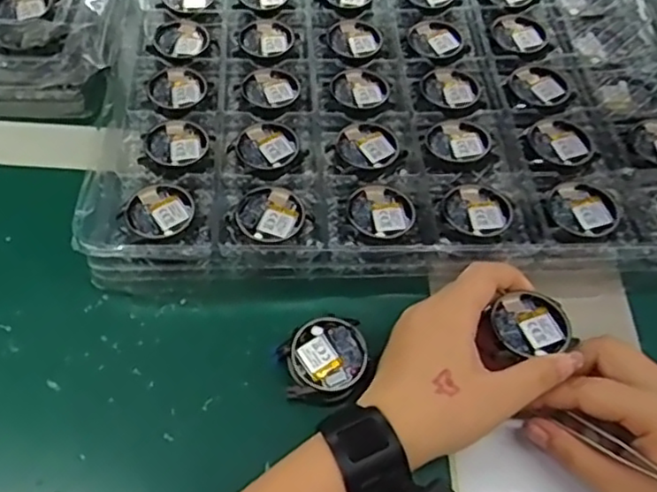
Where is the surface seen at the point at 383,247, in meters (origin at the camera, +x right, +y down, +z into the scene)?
(0.033, 0.000, 0.417)

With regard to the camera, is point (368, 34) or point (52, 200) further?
point (368, 34)

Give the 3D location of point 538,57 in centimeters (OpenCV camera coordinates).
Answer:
(16.5, -15.1, 52.7)

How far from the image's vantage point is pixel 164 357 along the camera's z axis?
0.411 m

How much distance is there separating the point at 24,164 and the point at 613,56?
47.3 cm

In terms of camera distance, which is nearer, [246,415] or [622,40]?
[246,415]

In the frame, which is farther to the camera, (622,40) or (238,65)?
(622,40)

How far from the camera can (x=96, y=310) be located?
42.2 centimetres

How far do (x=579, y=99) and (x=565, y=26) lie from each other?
3.29 inches

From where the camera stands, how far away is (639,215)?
45.7 centimetres

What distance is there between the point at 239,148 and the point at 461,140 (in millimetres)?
158

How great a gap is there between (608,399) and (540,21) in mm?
329

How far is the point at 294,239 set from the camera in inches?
16.52

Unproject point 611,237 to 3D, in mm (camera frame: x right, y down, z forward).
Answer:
(180, -7, 438)

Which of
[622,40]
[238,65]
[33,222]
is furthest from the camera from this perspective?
[622,40]

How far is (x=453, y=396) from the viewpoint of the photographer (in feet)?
1.150

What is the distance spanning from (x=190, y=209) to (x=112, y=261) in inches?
2.35

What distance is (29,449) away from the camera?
1.252ft

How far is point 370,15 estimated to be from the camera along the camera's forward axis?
0.547 m

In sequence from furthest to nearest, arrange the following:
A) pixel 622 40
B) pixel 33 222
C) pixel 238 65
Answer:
pixel 622 40
pixel 238 65
pixel 33 222

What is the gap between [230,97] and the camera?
0.485 metres

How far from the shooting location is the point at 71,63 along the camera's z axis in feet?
1.541

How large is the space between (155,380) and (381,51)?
0.312 metres
